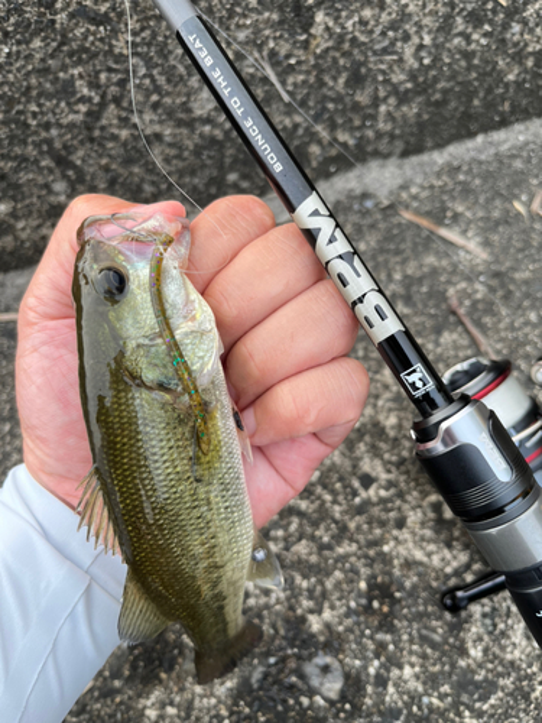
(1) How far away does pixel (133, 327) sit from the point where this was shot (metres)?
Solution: 0.253
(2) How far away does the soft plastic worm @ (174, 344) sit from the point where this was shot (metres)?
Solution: 0.255
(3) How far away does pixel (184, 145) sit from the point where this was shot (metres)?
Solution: 0.378
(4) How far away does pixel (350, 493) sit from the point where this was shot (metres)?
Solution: 0.376
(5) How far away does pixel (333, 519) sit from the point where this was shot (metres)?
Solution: 0.373
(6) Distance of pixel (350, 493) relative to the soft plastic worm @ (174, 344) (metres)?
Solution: 0.159
